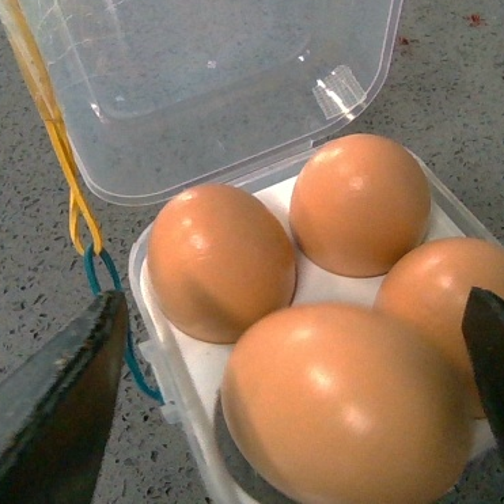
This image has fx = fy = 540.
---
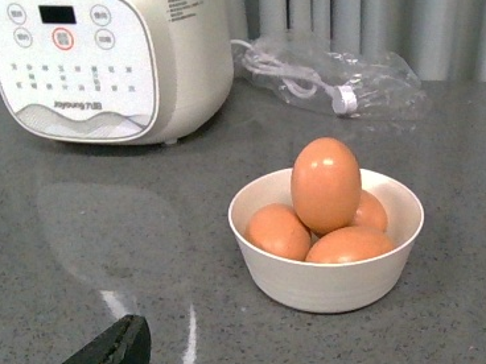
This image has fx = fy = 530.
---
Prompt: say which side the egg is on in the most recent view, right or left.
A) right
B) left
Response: A

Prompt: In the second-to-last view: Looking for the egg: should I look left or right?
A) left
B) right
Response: B

